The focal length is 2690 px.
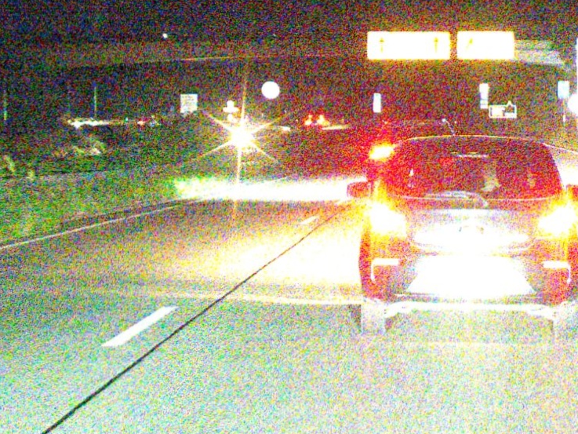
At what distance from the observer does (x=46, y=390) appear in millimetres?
15531

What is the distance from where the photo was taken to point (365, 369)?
56.0ft

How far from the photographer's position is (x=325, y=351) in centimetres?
1846

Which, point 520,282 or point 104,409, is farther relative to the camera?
point 520,282

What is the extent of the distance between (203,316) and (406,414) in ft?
24.0

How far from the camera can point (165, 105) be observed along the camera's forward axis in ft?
262

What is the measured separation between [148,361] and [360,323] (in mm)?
3704

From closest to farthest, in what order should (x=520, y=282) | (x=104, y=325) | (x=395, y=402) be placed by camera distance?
(x=395, y=402), (x=520, y=282), (x=104, y=325)

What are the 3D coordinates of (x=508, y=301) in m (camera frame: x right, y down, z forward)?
(1.49, 0.57, 18.16)

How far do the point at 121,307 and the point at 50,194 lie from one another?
1974 cm

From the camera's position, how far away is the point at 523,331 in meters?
20.2

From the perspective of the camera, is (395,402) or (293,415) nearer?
(293,415)

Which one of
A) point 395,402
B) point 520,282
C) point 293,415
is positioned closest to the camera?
point 293,415

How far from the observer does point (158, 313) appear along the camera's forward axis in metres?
21.7

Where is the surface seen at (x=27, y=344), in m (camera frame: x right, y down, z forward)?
(-1.82, 0.88, 18.87)

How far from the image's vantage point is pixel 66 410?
14477 mm

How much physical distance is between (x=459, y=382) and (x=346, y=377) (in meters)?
0.71

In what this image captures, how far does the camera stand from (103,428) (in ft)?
44.7

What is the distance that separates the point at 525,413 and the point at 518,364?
3.00 metres

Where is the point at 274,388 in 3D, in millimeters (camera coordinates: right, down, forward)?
(-88, 994, 15811)

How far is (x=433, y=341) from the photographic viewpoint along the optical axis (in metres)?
19.3

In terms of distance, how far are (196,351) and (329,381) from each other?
7.10 feet
